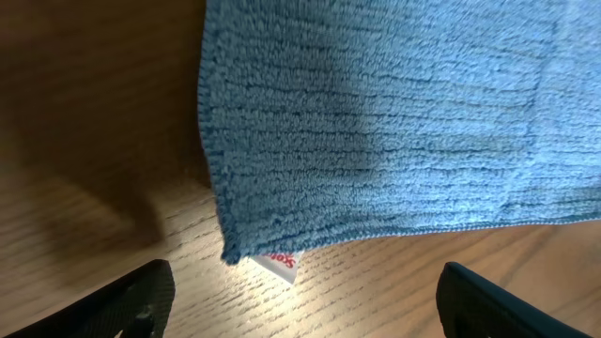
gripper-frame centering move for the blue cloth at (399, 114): Right by 3.9 cm, up by 3.9 cm
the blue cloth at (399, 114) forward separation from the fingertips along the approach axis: 4.8 cm
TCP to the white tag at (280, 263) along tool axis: 1.9 cm
